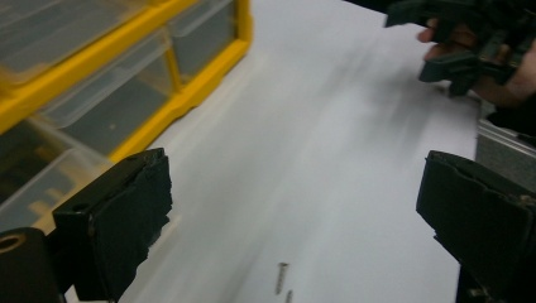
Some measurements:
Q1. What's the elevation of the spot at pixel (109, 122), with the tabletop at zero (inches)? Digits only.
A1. 2.2

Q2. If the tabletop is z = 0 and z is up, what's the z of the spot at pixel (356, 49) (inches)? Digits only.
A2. 0.0

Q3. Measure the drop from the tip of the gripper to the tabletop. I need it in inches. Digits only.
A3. 5.8

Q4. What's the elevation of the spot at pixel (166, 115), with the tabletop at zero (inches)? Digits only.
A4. 0.8

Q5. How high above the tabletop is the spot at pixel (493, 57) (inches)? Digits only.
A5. 4.2

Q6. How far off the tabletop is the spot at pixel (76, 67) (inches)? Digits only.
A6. 4.5

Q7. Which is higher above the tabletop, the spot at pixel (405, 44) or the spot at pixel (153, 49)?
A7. spot at pixel (153, 49)

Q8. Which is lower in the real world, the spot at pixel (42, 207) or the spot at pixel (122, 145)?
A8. spot at pixel (122, 145)

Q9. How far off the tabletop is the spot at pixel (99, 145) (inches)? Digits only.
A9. 1.8

